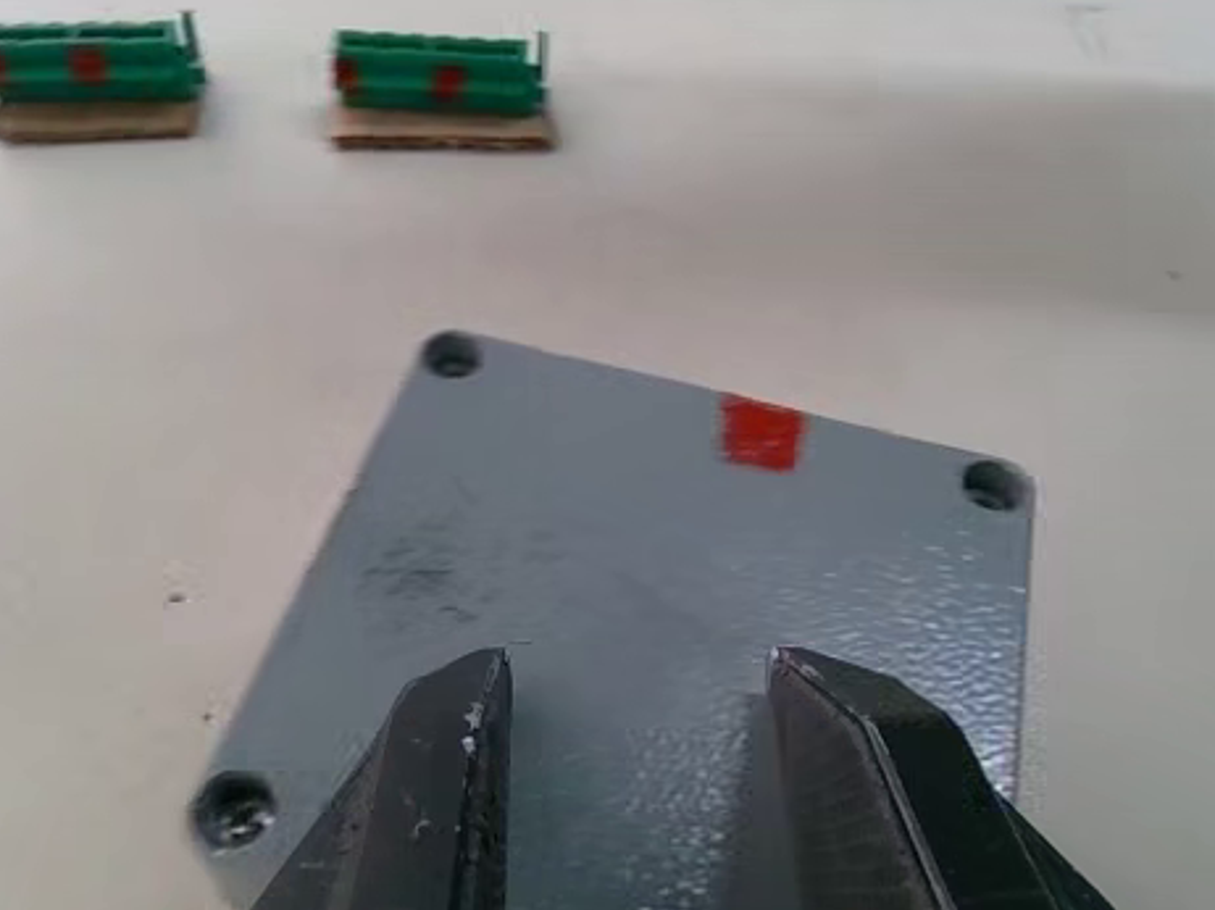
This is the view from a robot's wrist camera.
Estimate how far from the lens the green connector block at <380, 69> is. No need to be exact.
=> 22cm
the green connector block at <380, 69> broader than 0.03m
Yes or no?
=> No
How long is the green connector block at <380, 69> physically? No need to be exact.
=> 4cm
